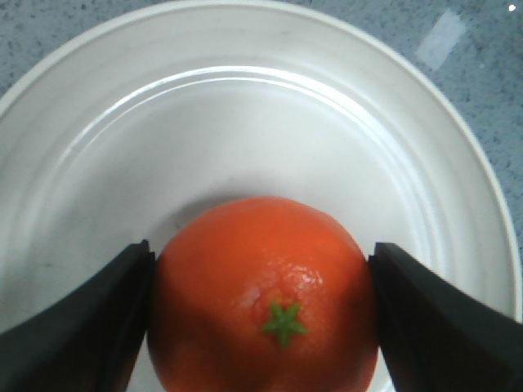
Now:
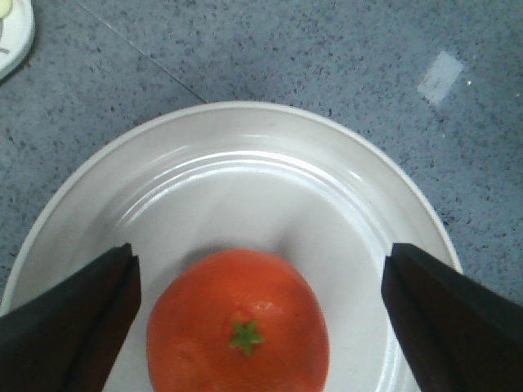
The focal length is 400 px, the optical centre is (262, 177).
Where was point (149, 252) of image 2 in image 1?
[129, 185]
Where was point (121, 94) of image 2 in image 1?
out of view
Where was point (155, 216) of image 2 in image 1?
[136, 143]
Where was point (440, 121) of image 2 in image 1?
[481, 47]
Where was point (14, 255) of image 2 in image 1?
out of view
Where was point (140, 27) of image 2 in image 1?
out of view
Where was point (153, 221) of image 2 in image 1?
[133, 148]
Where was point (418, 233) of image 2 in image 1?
[455, 174]
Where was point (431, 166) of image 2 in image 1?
[468, 99]
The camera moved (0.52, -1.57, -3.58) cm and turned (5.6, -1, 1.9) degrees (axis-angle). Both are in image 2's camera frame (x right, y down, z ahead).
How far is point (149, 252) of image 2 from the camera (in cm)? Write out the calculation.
In image 1: (129, 185)
Lens distortion: small
With the camera's turn undone = (129, 185) rotated by (-5.6, 1, -1.9) degrees = (137, 228)
Shift in y = 228 − 252 = -24 px
Pixels from centre = 228 − 177 = 51 px
Depth = (focal length × move down − pixels from centre × move ahead) / shift = (400 × (-1.57) − 51 × (-3.58)) / (-24) = (-628 − (-182.58)) / (-24) = -445.42 / (-24) = 18.6 cm
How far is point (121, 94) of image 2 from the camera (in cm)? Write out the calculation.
In image 1: out of view, so can't triangulate
Estimated depth ≈ 21.2 cm
